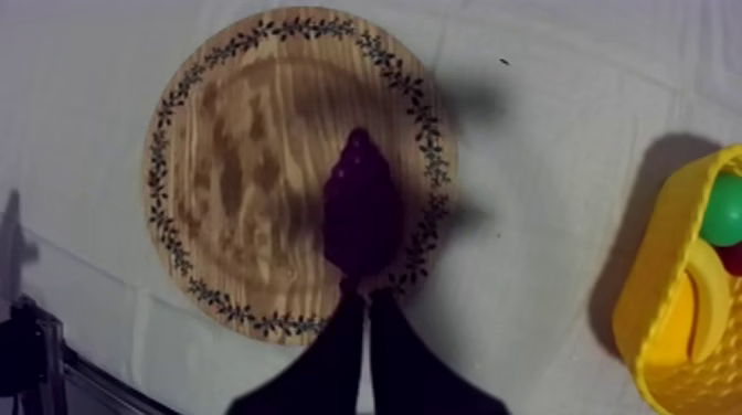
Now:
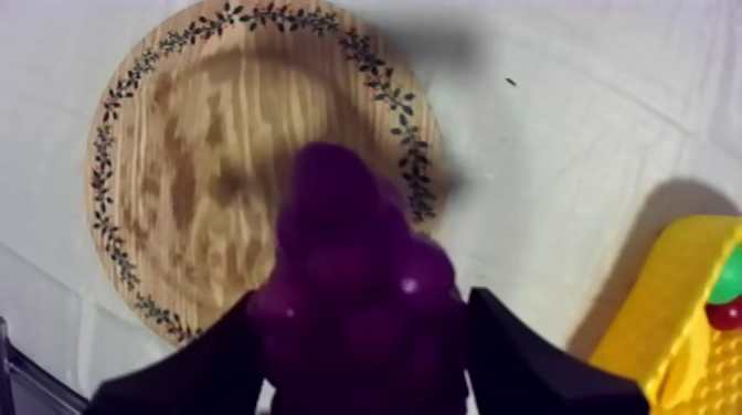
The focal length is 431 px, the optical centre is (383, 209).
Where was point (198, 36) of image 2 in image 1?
[238, 50]
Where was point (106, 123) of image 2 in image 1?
[161, 128]
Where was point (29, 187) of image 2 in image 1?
[88, 193]
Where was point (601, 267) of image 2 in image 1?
[611, 220]
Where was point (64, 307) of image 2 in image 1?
[120, 301]
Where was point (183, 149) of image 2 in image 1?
[230, 145]
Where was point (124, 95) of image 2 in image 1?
[176, 104]
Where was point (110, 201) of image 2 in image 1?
[165, 196]
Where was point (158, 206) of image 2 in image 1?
[209, 197]
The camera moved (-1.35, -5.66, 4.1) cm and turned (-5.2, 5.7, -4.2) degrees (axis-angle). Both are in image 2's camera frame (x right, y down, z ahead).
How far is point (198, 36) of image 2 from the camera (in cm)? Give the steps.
In image 1: (238, 50)
Lens distortion: too large to triangulate
Estimated depth ≈ 29.8 cm
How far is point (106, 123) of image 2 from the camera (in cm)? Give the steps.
In image 1: (161, 128)
Lens distortion: too large to triangulate
Estimated depth ≈ 30.9 cm
